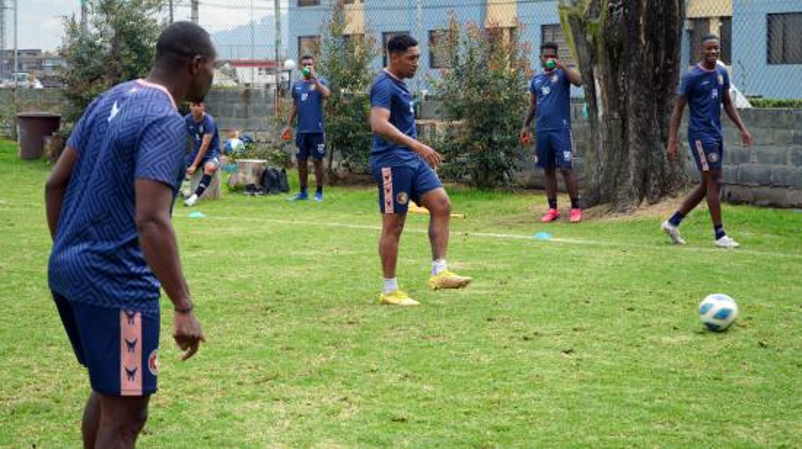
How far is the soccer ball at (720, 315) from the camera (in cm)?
782.4
